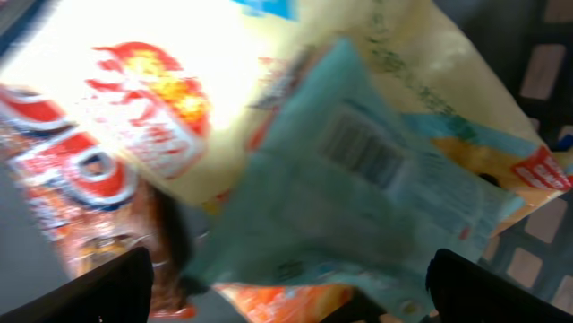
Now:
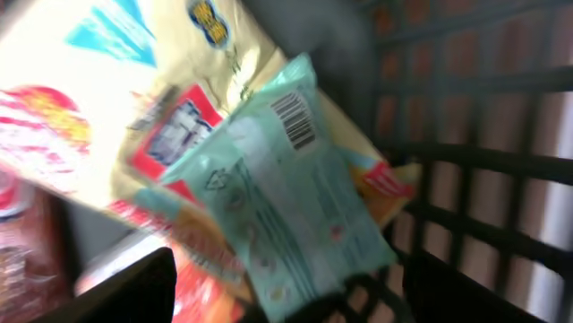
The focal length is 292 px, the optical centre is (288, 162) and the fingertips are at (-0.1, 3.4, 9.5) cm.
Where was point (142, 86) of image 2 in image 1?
[273, 48]
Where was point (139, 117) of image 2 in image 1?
[265, 93]
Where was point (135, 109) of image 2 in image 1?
[262, 82]
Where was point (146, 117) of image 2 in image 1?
[274, 92]
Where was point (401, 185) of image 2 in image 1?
[564, 176]
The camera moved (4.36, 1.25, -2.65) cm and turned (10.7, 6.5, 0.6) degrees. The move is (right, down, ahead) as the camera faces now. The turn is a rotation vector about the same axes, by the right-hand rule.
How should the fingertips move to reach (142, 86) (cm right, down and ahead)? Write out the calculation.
In image 1: (273, 48)
Lens distortion: small
Corrected for the turn = (273, 48) rotated by (-10.7, -6.5, -0.6) degrees = (240, 107)
Disparity in x = 240 − 142 = 98 px
Pixels from centre = 240 − 288 = -48 px
Depth = (focal length × move right − pixels from centre × move ahead) ÷ disparity = (292 × 4.36 − (-48) × (-2.65)) ÷ 98 = (1273.12 − 127.2) ÷ 98 = 1145.92 ÷ 98 = 11.7 cm
Right of the camera = (x − centre x) × depth ÷ focal length = (142 − 288) × 11.7 ÷ 292 = -5.8 cm
Down from the camera = (y − centre y) × depth ÷ focal length = (86 − 162) × 11.7 ÷ 292 = -3.0 cm
Offset = (right, down, depth) − fingertips = (-5.8, -3.0, 11.7) − (-0.1, 3.4, 9.5) = (-5.7, -6.4, 2.2) cm
Between the fingers? no
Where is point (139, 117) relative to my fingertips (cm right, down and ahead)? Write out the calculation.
In image 1: (265, 93)
Lens distortion: small
Corrected for the turn = (265, 93) rotated by (-10.7, -6.5, -0.6) degrees = (232, 149)
Disparity in x = 232 − 139 = 93 px
Pixels from centre = 232 − 288 = -56 px
Depth = (focal length × move right − pixels from centre × move ahead) ÷ disparity = (292 × 4.36 − (-56) × (-2.65)) ÷ 93 = (1273.12 − 148.4) ÷ 93 = 1124.72 ÷ 93 = 12.1 cm
Right of the camera = (x − centre x) × depth ÷ focal length = (139 − 288) × 12.1 ÷ 292 = -6.2 cm
Down from the camera = (y − centre y) × depth ÷ focal length = (117 − 162) × 12.1 ÷ 292 = -1.9 cm
Offset = (right, down, depth) − fingertips = (-6.2, -1.9, 12.1) − (-0.1, 3.4, 9.5) = (-6.1, -5.3, 2.6) cm
Between the fingers? no
